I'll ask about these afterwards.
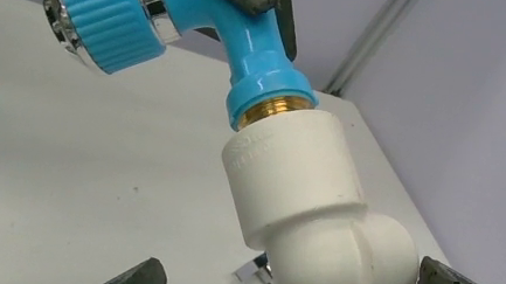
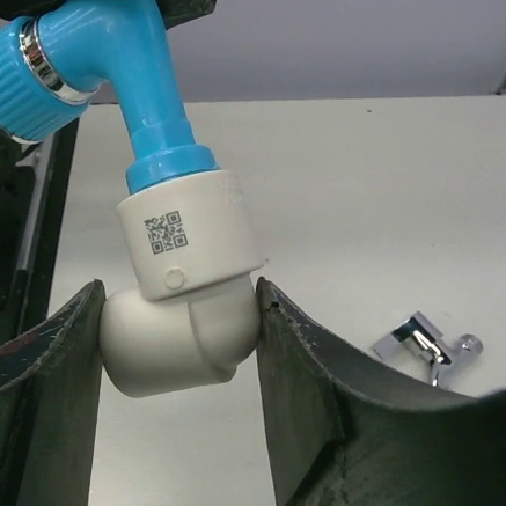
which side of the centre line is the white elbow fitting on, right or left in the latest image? Left
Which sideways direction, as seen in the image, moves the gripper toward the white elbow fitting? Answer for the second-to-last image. Right
